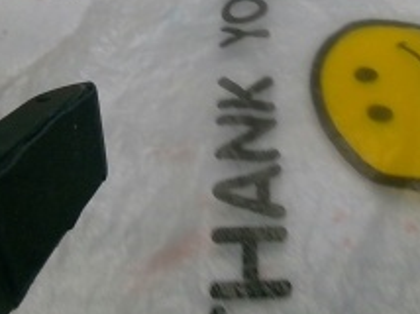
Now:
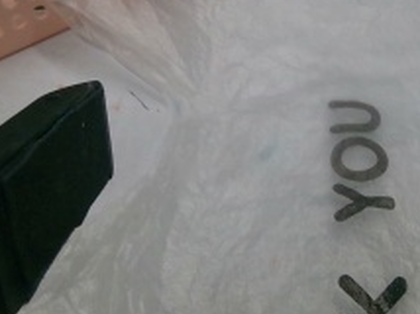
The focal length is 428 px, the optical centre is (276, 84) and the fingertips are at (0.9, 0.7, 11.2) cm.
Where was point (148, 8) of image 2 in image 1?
out of view
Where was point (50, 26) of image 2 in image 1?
out of view
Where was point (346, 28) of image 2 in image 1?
out of view
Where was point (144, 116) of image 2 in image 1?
[65, 2]
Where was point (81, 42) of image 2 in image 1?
out of view
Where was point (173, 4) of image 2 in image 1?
out of view
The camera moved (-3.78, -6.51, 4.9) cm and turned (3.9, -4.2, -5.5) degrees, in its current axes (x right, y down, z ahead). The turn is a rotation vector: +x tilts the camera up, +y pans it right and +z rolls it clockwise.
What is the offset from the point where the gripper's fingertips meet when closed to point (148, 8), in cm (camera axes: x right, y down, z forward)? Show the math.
Match in image 1: out of view, so can't triangulate
Estimated depth ~ 26.9 cm
Right of the camera = (x - centre x) * depth / focal length = (148 - 276) * 26.9 / 428 = -8.0 cm
Down from the camera = (y - centre y) * depth / focal length = (8 - 84) * 26.9 / 428 = -4.8 cm
From the fingertips = (right, down, depth) - fingertips = (-8.0, -4.8, 26.9) - (0.9, 0.7, 11.2) = (-8.9, -5.5, 15.7) cm
Between the fingers? no
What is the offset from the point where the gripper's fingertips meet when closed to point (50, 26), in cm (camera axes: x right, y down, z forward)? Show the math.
Match in image 1: out of view, so can't triangulate
Estimated depth ~ 29.6 cm
Right of the camera = (x - centre x) * depth / focal length = (50 - 276) * 29.6 / 428 = -15.6 cm
Down from the camera = (y - centre y) * depth / focal length = (26 - 84) * 29.6 / 428 = -4.0 cm
From the fingertips = (right, down, depth) - fingertips = (-15.6, -4.0, 29.6) - (0.9, 0.7, 11.2) = (-16.5, -4.7, 18.4) cm
Between the fingers? no
